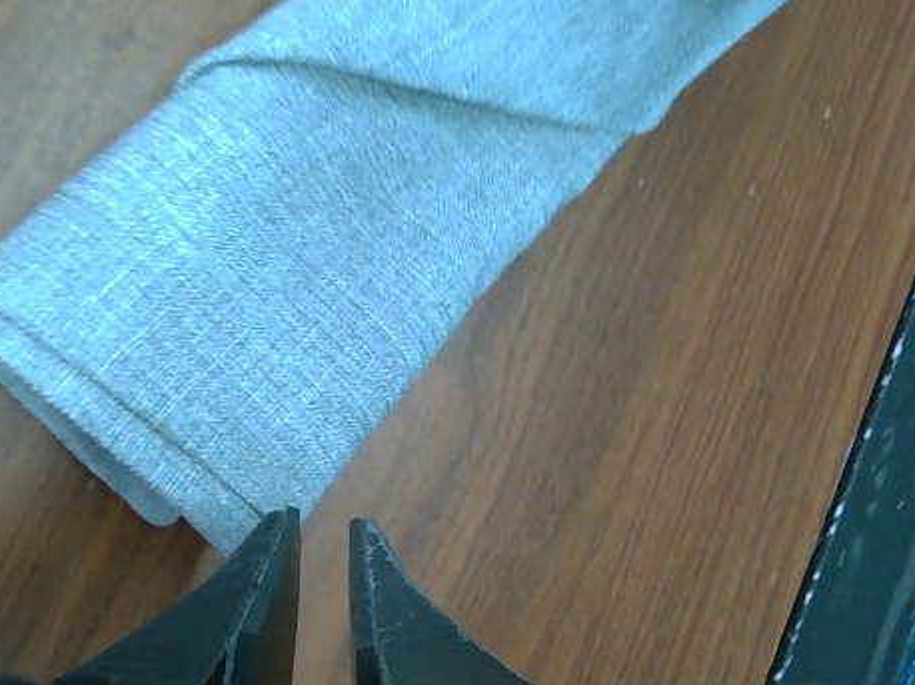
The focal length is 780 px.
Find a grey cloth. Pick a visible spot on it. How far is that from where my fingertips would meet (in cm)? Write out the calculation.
Where the fingertips would meet: pixel (323, 534), depth ≈ 14.8 cm
Grey cloth: pixel (226, 298), depth ≈ 18.0 cm
Forward = object depth − fingertip depth = 18.0 − 14.8 = 3.2 cm
Right of the fingertips ≈ -2.4 cm
Down from the fingertips ≈ -4.9 cm
Distance = √(forward² + right² + down²) = √(3.2² + (-2.4)² + (-4.9)²) = 6.3 cm
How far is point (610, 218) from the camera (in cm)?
24.4
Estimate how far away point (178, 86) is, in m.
0.179
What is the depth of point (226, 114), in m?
0.179
